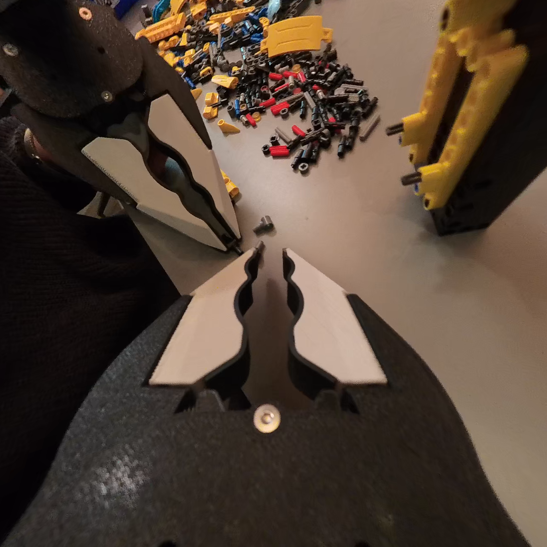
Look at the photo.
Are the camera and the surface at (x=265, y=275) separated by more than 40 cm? no
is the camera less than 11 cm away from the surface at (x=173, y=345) yes
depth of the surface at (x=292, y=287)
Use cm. 10.5 cm
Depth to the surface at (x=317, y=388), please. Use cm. 7.1 cm
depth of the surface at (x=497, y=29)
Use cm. 6.8 cm
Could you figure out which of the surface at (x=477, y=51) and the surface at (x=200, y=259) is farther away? the surface at (x=200, y=259)
